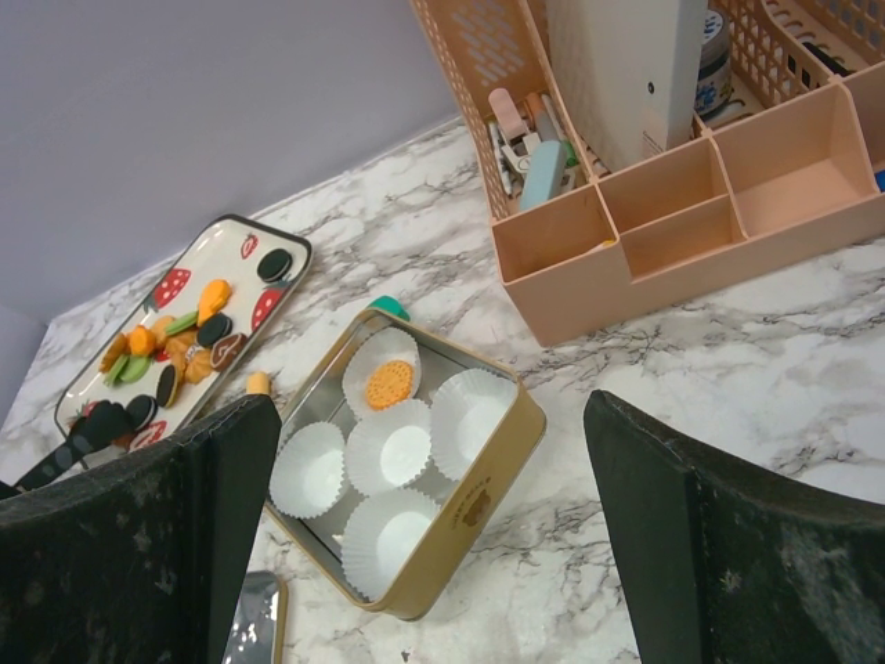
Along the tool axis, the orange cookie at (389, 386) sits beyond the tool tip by 0.186 m.
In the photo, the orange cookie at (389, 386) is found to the left of the gripper.
